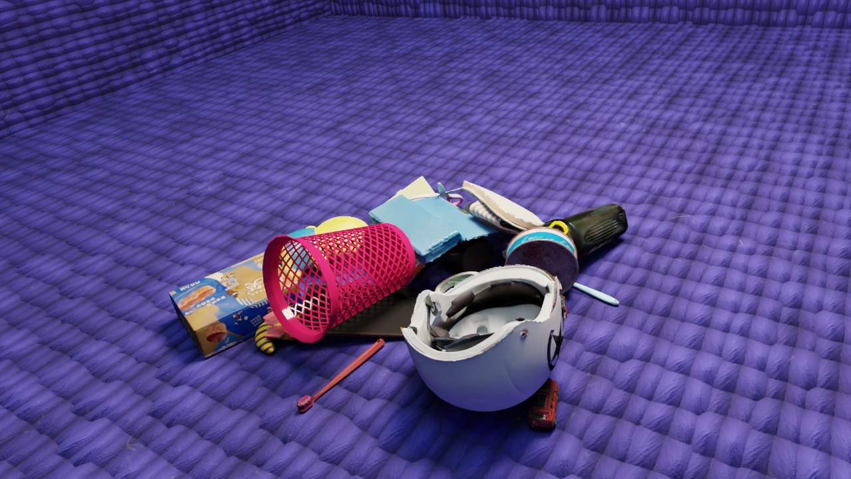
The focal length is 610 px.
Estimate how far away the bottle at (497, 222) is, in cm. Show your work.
Opposite edges: (467, 203), (517, 233)
Actual span across the view ≈ 12.5 cm
Apparent span = √((517 - 467)² + (233 - 203)²) = 58 px
Depth = focal length × actual span / apparent span = 610 × 12.5 / 58 = 131.5 cm
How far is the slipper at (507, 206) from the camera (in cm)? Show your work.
Opposite edges: (462, 184), (540, 226)
Actual span across the view ≈ 17.8 cm
Apparent span = √((540 - 462)² + (226 - 184)²) = 89 px
Depth = focal length × actual span / apparent span = 610 × 17.8 / 89 = 122.0 cm
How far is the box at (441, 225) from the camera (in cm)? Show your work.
Opposite edges: (369, 212), (496, 232)
Actual span across the view ≈ 25.7 cm
Apparent span = √((496 - 369)² + (232 - 212)²) = 129 px
Depth = focal length × actual span / apparent span = 610 × 25.7 / 129 = 121.5 cm
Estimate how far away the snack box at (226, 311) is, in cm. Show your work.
Opposite edges: (169, 295), (264, 254)
Actual span across the view ≈ 19.6 cm
Apparent span = √((264 - 169)² + (295 - 254)²) = 103 px
Depth = focal length × actual span / apparent span = 610 × 19.6 / 103 = 116.1 cm
